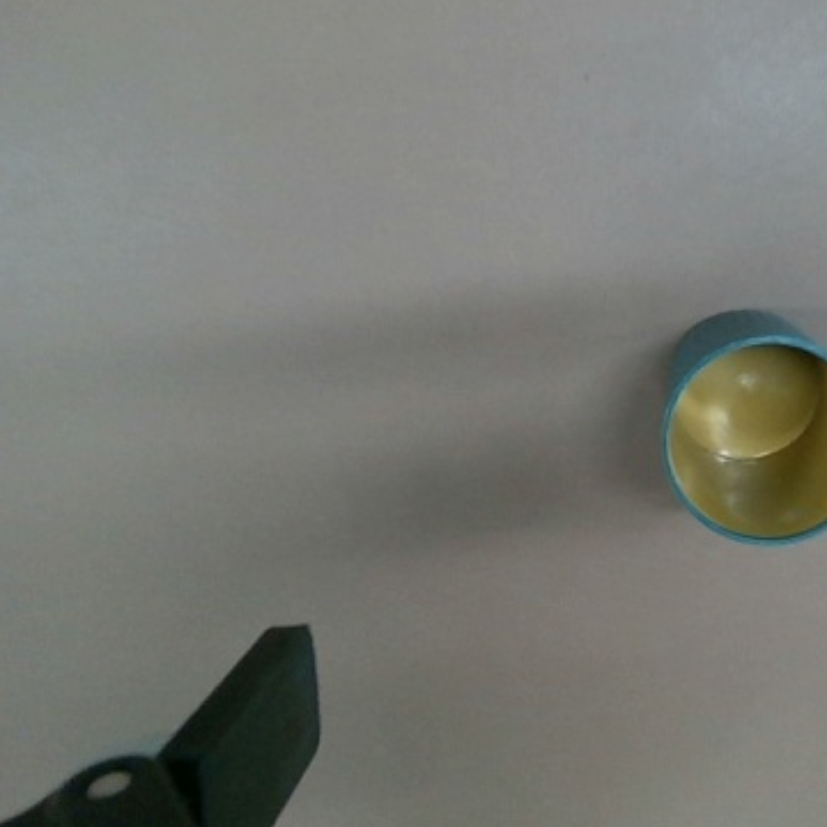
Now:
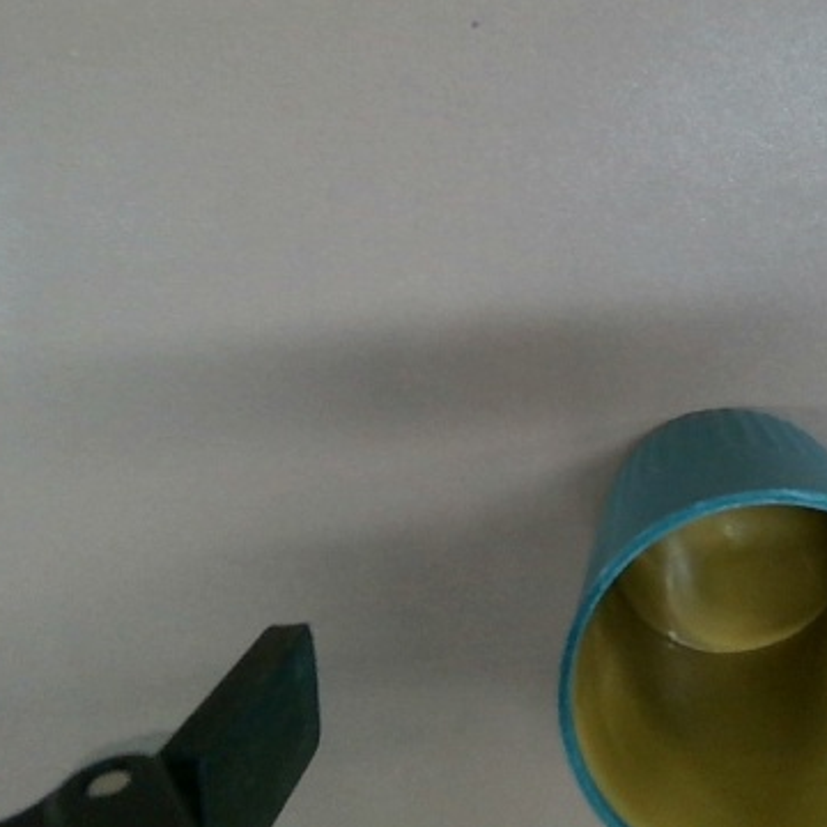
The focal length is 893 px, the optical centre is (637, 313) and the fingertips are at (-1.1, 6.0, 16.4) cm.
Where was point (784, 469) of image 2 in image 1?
[778, 329]
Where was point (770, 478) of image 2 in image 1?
[769, 332]
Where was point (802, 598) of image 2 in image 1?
[791, 421]
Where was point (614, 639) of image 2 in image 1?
[683, 448]
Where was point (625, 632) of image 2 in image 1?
[684, 439]
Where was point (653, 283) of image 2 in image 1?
[693, 236]
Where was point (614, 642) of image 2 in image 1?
[683, 449]
